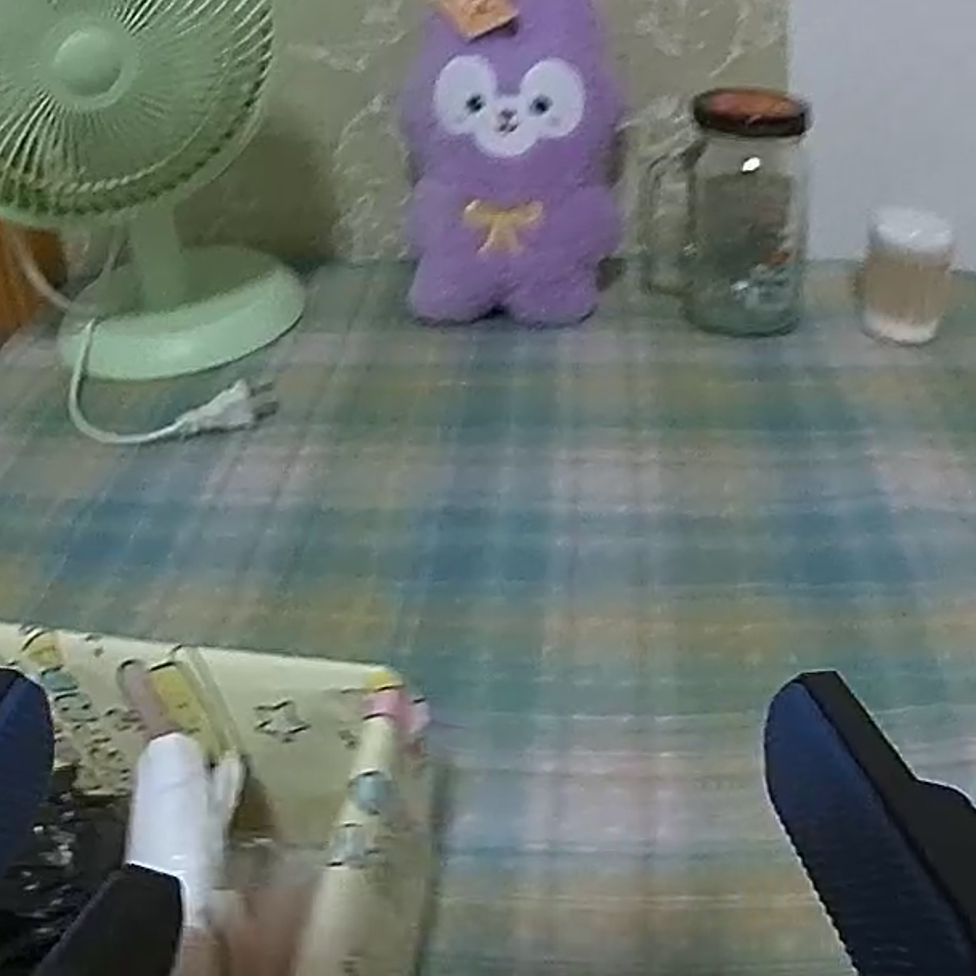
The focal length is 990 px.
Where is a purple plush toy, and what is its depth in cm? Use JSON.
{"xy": [508, 117], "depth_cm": 57.5}
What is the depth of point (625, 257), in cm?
67.7
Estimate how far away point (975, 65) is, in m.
0.572
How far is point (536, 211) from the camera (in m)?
0.583
